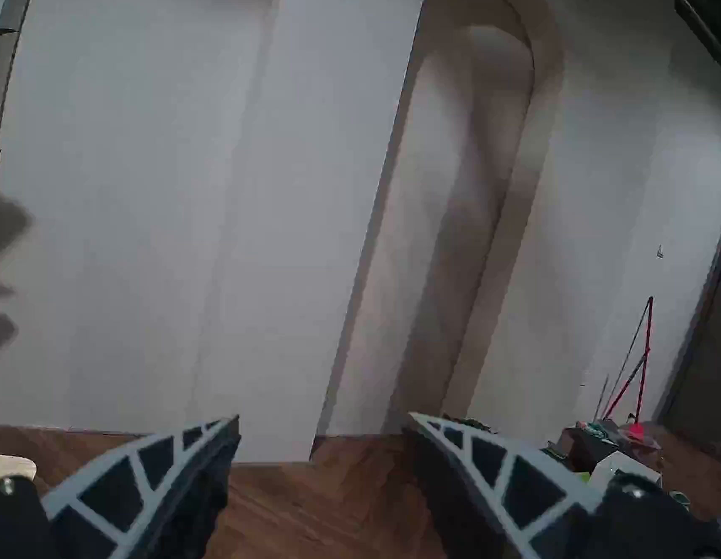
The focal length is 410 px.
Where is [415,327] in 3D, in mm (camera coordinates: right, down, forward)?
(271, 228, 1999)

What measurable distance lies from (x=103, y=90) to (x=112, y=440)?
1.276 meters

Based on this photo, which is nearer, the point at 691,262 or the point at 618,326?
the point at 618,326

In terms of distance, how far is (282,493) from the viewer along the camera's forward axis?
142.6cm

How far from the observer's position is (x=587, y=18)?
1.811m

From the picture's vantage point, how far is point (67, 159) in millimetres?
1229

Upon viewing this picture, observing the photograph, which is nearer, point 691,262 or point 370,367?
point 370,367

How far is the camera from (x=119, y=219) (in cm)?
134.1

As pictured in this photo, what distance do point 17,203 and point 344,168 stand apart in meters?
1.120

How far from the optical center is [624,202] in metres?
2.199

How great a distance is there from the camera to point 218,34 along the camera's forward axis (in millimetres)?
1344

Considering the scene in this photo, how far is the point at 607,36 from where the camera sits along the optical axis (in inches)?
74.53

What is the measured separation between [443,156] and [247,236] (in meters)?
0.985

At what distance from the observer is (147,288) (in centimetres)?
142.8

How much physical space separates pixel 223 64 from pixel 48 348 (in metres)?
1.197

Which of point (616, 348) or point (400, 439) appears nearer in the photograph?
point (400, 439)

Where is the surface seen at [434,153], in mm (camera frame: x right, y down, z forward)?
(330, -558, 1829)

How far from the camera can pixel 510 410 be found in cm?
216.7

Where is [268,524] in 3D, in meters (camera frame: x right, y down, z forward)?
(-0.298, 0.807, 1.251)

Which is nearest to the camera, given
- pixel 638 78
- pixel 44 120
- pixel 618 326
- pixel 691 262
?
pixel 44 120

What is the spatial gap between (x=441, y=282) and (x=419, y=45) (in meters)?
1.046

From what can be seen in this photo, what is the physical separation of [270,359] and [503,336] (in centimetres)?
115.5

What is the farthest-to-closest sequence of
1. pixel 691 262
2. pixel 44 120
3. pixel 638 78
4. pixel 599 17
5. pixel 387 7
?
pixel 691 262 → pixel 638 78 → pixel 599 17 → pixel 387 7 → pixel 44 120
